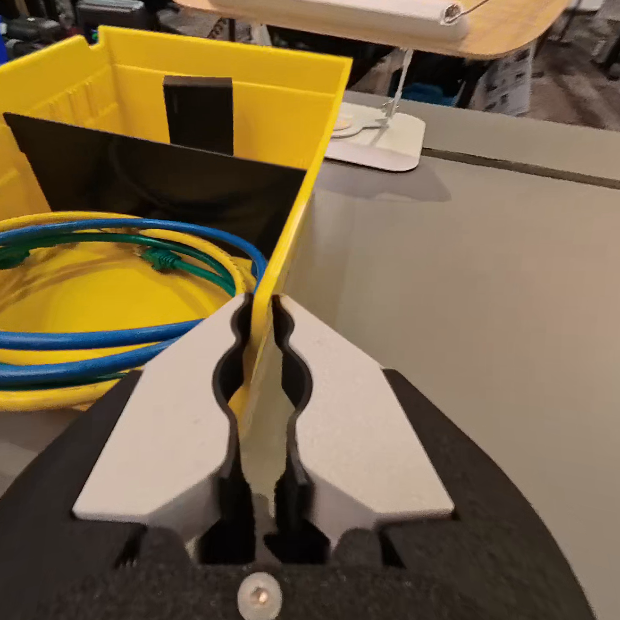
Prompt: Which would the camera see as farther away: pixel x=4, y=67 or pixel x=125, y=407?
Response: pixel x=4, y=67

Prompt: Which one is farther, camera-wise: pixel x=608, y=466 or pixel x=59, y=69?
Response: pixel x=59, y=69

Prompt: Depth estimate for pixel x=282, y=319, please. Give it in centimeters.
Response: 12.3 cm

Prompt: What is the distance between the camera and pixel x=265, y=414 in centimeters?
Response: 20.0 cm

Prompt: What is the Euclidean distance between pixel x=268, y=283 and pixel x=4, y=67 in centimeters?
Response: 24.4 cm

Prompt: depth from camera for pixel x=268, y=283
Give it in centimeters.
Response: 13.4 cm

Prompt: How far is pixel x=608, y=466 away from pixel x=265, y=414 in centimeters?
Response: 17.8 cm

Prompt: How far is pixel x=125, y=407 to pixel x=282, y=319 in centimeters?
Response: 5.7 cm

